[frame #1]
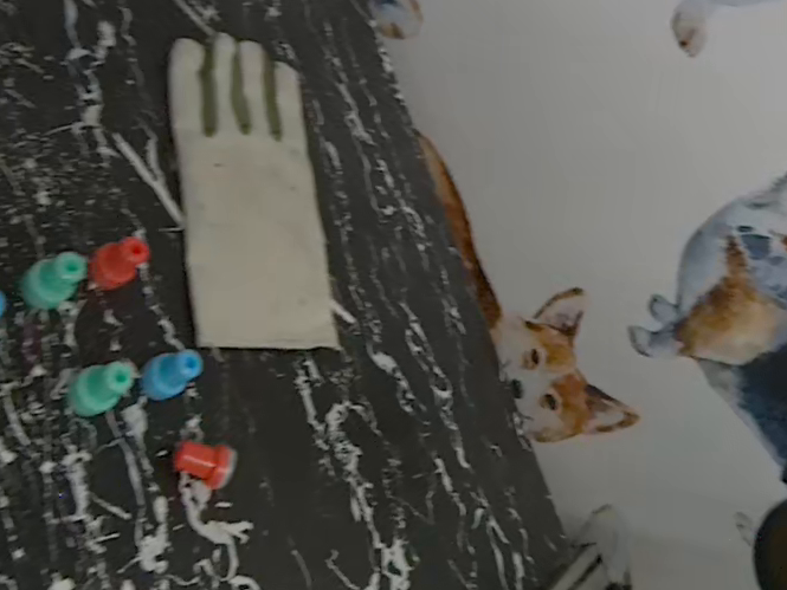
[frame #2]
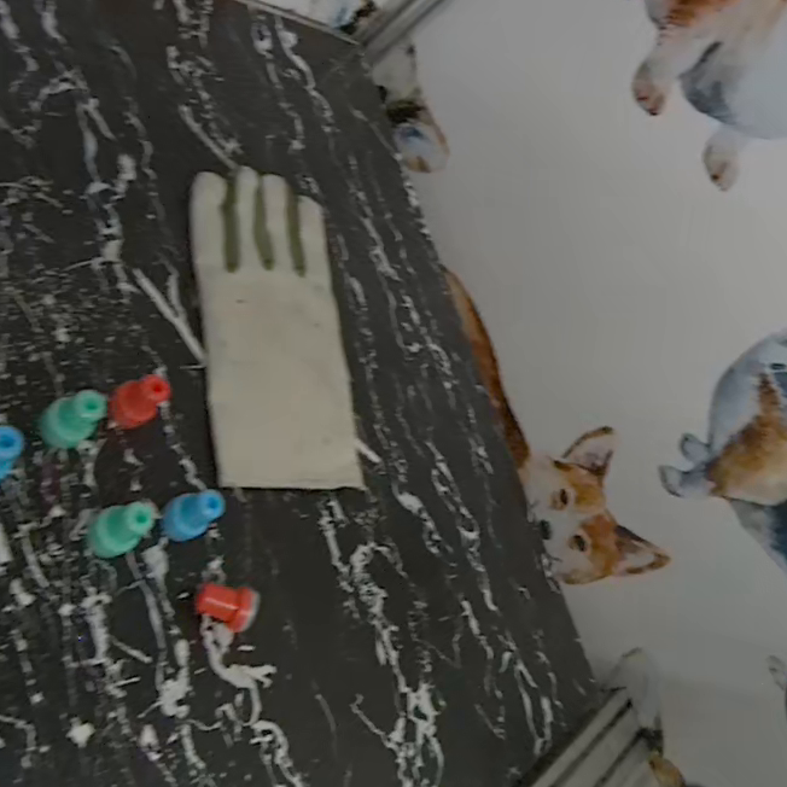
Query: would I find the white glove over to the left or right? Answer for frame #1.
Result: left
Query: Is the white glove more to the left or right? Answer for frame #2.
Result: left
